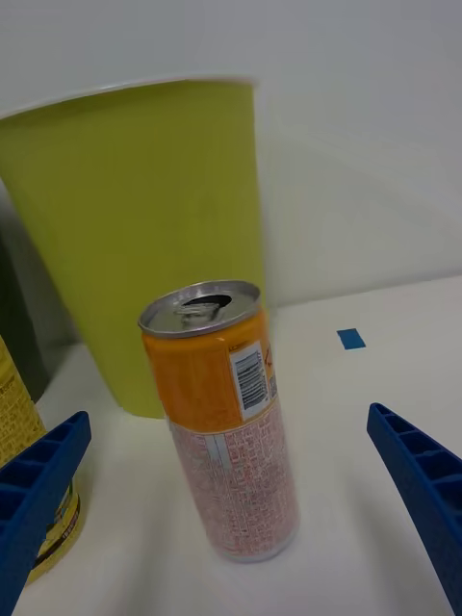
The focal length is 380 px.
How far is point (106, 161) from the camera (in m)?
0.211
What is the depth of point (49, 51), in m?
0.349
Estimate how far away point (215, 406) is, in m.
0.144
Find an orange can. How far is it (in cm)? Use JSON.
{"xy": [212, 362], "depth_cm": 13.6}
